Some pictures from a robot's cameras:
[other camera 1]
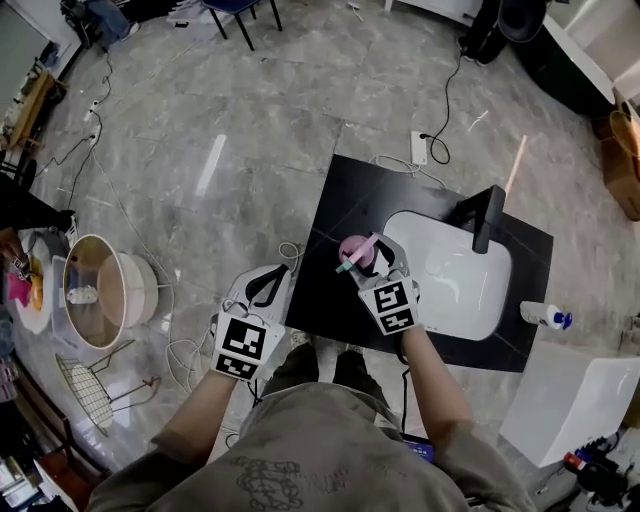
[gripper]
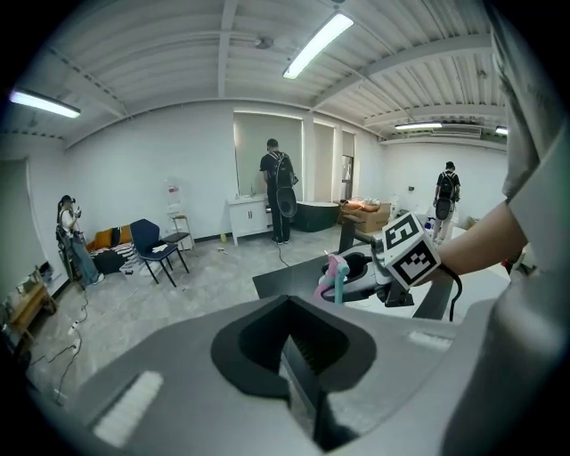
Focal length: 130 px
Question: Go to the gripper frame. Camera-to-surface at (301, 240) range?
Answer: about 2.40 m

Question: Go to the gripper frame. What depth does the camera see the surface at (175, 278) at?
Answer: about 1.40 m

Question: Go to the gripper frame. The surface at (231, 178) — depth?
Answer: about 2.33 m

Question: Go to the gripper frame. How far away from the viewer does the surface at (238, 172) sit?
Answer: about 2.40 m

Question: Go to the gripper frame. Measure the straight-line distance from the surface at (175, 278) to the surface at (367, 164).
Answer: about 5.15 m

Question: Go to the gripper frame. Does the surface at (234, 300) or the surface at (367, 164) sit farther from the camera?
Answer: the surface at (367, 164)

